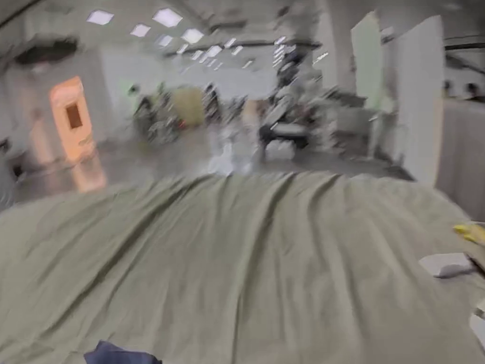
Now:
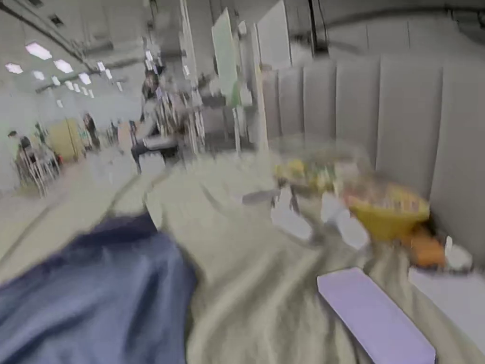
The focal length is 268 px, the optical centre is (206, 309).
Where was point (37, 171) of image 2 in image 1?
[155, 132]
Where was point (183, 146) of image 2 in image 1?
[313, 138]
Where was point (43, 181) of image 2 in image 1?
[161, 143]
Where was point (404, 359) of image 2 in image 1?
out of view
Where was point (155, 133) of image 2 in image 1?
[285, 119]
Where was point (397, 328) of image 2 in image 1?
out of view
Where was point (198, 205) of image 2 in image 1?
[383, 264]
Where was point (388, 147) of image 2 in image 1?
out of view
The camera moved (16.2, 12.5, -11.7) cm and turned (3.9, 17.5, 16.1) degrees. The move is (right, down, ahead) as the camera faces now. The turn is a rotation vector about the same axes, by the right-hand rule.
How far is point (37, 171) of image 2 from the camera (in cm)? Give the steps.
In image 1: (155, 132)
Lens distortion: too large to triangulate
Depth by eye ≈ 437.4 cm
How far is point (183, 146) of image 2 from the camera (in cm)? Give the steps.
In image 1: (313, 138)
Lens distortion: too large to triangulate
Depth by eye ≈ 374.6 cm
